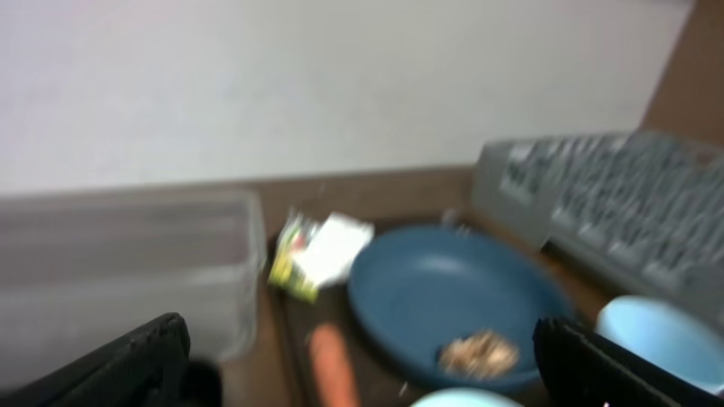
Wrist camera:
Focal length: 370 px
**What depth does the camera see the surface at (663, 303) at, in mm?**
371

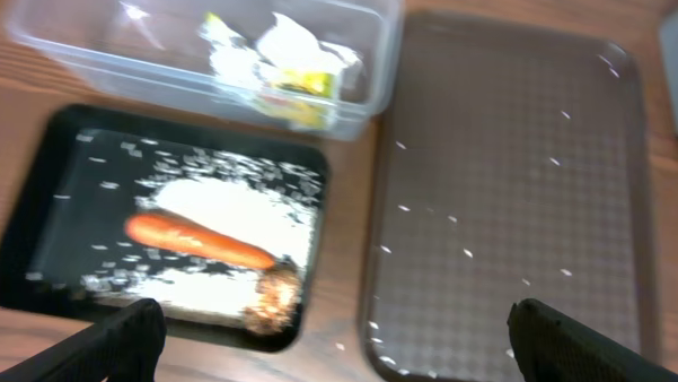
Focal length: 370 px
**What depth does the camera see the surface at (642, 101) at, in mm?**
432

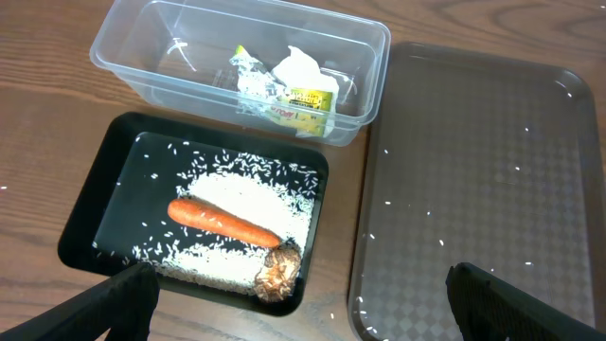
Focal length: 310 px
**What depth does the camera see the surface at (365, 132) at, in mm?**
415

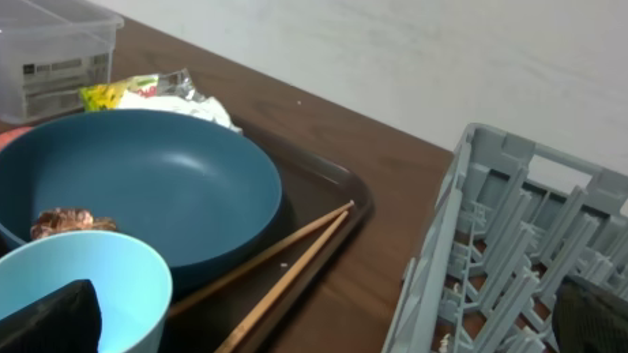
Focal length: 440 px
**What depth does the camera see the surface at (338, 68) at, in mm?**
644

